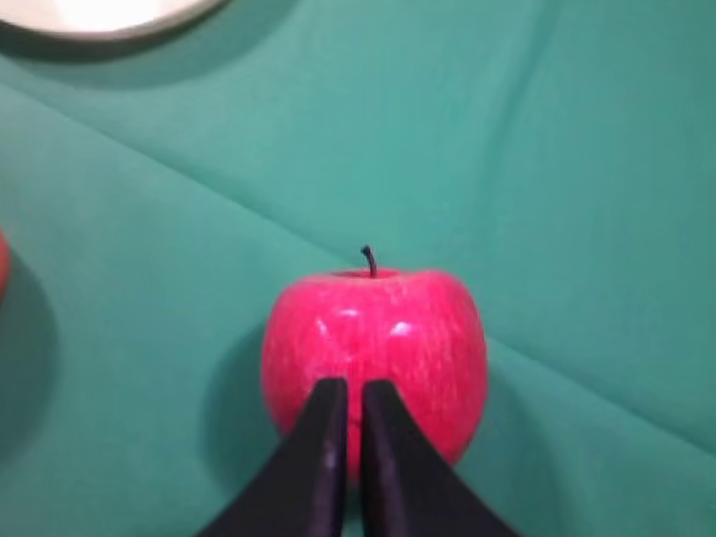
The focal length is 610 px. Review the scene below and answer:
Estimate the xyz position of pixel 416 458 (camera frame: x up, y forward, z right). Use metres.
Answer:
(-0.027, 0.088, 0.008)

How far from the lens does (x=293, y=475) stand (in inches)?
3.26

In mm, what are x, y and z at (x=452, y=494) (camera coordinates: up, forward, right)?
(-29, 79, 12)

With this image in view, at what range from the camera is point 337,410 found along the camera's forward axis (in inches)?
4.02

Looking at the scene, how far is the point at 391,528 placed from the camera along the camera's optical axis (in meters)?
0.072

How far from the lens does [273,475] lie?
0.272ft

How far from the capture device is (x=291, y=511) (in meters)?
0.075

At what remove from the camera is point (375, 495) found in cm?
8.8

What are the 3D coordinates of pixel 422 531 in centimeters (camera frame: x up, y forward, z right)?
(-3.0, 7.1, 0.7)

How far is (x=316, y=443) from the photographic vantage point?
9.1 centimetres

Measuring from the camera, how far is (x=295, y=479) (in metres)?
0.082

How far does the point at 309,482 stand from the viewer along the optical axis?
0.268ft
